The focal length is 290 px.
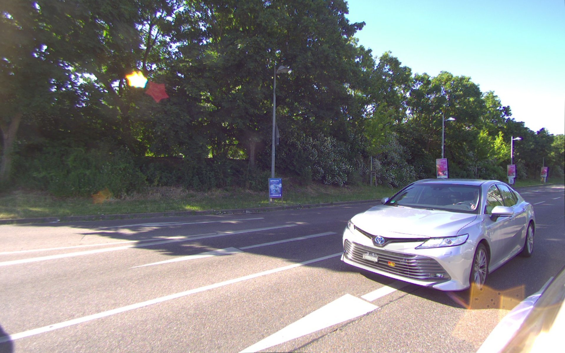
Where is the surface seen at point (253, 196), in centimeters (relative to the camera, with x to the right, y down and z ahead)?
(-131, 115, 1507)

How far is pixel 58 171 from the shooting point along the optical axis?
1178 cm

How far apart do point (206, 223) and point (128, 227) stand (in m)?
2.11

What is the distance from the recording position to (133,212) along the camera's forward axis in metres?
10.0

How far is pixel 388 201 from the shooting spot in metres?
5.50

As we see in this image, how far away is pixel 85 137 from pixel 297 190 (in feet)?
36.9

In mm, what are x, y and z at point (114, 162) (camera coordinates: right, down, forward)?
(-7219, -459, 12872)

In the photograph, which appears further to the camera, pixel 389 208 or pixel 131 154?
pixel 131 154

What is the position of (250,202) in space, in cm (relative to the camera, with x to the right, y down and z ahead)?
(-127, 128, 1308)

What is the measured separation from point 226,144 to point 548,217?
56.0ft

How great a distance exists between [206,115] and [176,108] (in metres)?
1.40

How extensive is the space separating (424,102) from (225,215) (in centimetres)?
2551

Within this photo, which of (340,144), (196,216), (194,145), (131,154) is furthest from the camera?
(340,144)

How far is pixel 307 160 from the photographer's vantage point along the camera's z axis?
20.1 m

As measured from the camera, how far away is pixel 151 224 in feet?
28.3

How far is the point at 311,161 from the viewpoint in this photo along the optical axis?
67.2ft

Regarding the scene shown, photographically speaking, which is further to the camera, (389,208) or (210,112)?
(210,112)

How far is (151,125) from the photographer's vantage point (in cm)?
1245

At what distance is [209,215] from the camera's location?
1053 cm

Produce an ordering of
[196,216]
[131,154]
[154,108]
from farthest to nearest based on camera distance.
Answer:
[131,154] → [154,108] → [196,216]

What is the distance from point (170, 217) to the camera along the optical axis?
33.0 ft

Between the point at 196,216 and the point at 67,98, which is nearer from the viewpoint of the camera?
the point at 196,216

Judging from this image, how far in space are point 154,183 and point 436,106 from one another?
25770 mm
